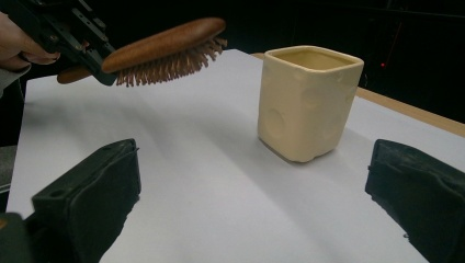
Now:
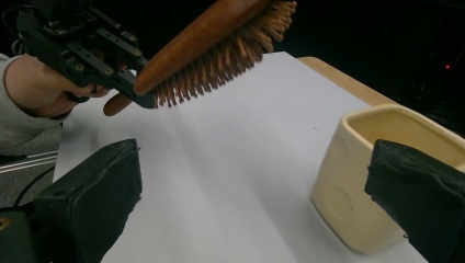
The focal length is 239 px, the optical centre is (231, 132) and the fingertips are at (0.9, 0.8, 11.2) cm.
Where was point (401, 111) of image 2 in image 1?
[313, 49]
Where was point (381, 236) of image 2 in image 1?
[310, 139]
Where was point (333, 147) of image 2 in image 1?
[265, 78]
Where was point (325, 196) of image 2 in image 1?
[265, 122]
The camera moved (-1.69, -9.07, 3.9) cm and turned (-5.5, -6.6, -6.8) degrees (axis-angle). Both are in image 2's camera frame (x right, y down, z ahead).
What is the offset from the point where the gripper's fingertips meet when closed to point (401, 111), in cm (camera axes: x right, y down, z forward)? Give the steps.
Same point in image 1: (313, 49)
Lens distortion: small
With the camera's turn undone = (313, 49) rotated by (5.5, 6.6, 6.8) degrees = (361, 30)
Parallax in y = 30 - 111 = -81 px
Pixels from centre = 30 - 132 = -102 px
Depth = (focal length * move down - pixels from centre * move ahead) / parallax = (239 * (-9.07) - (-102) * 3.9) / (-81) = (-2167.73 - (-397.8)) / (-81) = -1769.93 / (-81) = 21.9 cm
Right of the camera ~ 15.8 cm
Down from the camera ~ -2.0 cm
Offset = (right, down, depth) - fingertips = (15.8, -2.0, 21.9) - (0.9, 0.8, 11.2) = (14.9, -2.8, 10.7) cm
Between the fingers? no
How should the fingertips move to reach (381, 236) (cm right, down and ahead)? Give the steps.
Same point in image 1: (310, 139)
Lens distortion: small
With the camera's turn undone = (310, 139) rotated by (5.5, 6.6, 6.8) degrees = (342, 127)
Parallax in y = 127 - 236 = -109 px
Pixels from centre = 127 - 132 = -5 px
Depth = (focal length * move down - pixels from centre * move ahead) / parallax = (239 * (-9.07) - (-5) * 3.9) / (-109) = (-2167.73 - (-19.5)) / (-109) = -2148.23 / (-109) = 19.7 cm
Right of the camera ~ 12.5 cm
Down from the camera ~ 8.7 cm
Offset = (right, down, depth) - fingertips = (12.5, 8.7, 19.7) - (0.9, 0.8, 11.2) = (11.6, 7.9, 8.5) cm
Between the fingers? no
